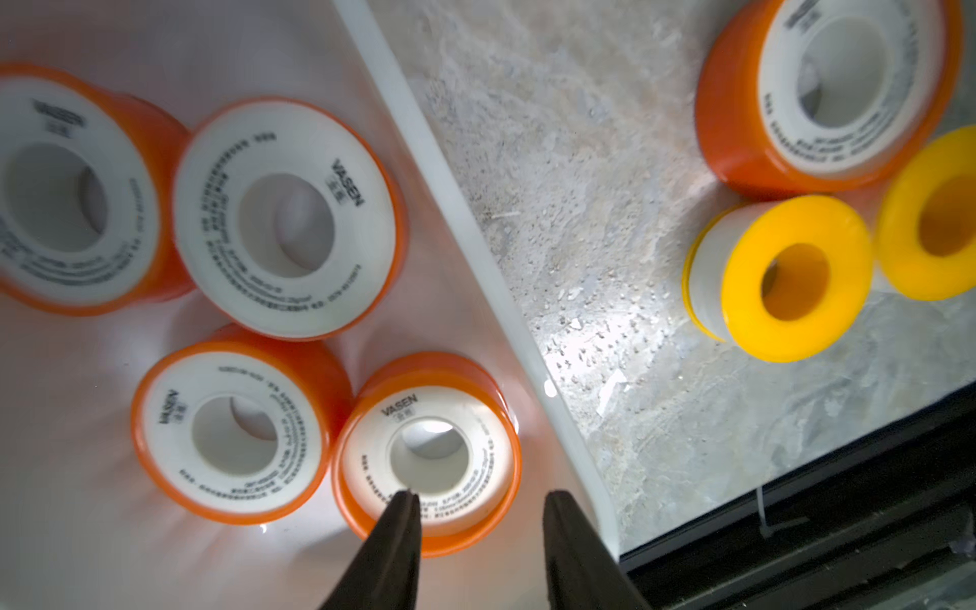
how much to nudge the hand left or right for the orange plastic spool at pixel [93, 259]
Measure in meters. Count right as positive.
-0.128

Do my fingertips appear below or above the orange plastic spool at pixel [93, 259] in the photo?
below

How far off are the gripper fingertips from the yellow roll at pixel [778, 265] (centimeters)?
14.3

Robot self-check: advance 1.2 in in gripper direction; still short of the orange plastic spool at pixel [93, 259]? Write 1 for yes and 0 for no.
1

